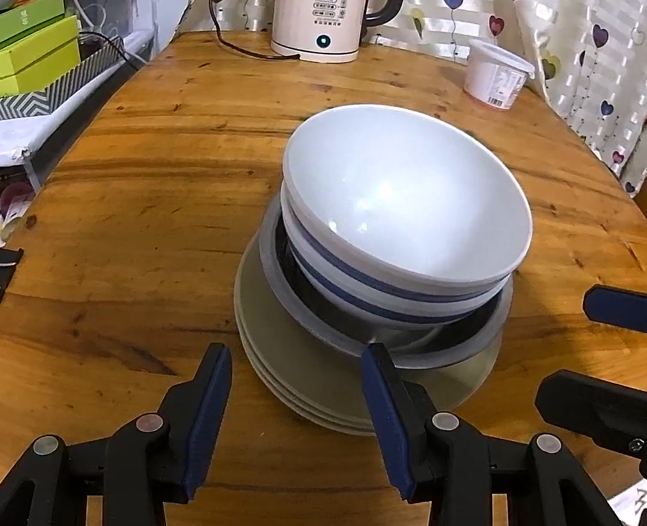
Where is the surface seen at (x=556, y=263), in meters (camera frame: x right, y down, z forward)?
(0.212, 0.001, 0.277)

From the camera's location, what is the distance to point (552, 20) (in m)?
0.498

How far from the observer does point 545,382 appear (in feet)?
0.304

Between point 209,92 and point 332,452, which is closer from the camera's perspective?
point 332,452

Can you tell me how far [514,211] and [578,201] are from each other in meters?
0.315

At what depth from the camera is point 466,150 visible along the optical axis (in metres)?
0.172

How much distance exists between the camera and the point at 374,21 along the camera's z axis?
1.616ft

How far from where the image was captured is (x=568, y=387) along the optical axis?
0.283 ft

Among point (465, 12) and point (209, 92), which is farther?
point (465, 12)

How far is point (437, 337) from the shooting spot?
15.1cm

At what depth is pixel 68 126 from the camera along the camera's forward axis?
0.373 metres

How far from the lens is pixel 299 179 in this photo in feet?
0.453

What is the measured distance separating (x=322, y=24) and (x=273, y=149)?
0.923 feet

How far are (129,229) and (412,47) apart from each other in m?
0.660

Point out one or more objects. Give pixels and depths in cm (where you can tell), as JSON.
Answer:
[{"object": "grey-rimmed dish", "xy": [390, 343]}, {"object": "round wooden table", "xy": [155, 243], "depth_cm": 22.5}, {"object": "white plastic tub", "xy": [495, 73], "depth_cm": 44.4}]

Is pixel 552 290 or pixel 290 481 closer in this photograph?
pixel 290 481

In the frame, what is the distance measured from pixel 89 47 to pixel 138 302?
495 millimetres

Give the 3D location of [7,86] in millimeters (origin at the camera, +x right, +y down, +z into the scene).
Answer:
(-395, -229, 282)
